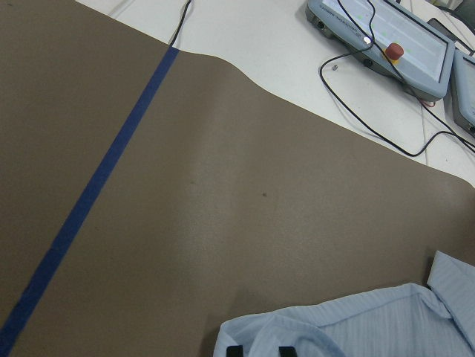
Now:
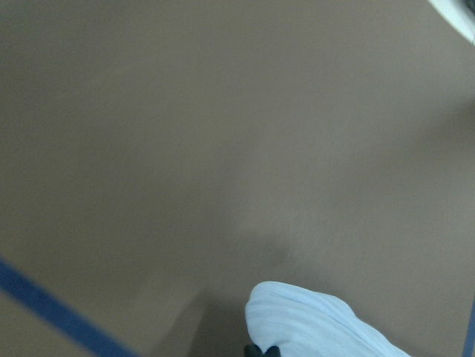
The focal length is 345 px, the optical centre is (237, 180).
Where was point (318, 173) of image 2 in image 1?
out of view
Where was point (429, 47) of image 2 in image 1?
[407, 209]
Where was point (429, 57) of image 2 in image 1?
[411, 220]
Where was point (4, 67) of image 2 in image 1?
out of view
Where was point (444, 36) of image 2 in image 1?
[415, 187]
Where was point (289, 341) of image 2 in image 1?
out of view
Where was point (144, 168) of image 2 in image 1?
out of view
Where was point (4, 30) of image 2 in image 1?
out of view
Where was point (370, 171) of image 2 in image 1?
out of view
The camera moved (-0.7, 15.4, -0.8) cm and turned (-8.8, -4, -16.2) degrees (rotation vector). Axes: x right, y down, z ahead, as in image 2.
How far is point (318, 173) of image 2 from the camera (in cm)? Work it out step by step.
Match in image 1: out of view, so can't triangulate
Depth by eye ≈ 24.4 cm
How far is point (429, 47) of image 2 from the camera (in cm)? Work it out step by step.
Match in image 1: (407, 209)
Lens distortion: small
Corrected for the turn = (407, 209) rotated by (8.8, 4, 16.2) degrees = (428, 208)
Shift in y = 208 - 47 = 161 px
Pixels from centre = 208 - 180 = 28 px
Depth = (focal length · move down - pixels from centre · move ahead) / shift = (345 · 15.4 - 28 · (-0.8)) / 161 = (5313 - (-22.4)) / 161 = 5335.4 / 161 = 33.1 cm
